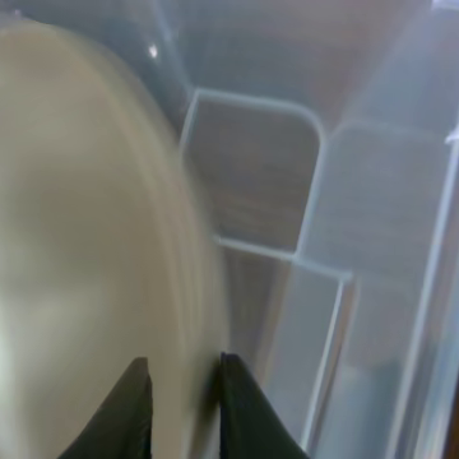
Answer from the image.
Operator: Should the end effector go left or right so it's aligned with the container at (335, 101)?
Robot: right
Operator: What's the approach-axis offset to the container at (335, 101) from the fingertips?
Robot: 0.145 metres
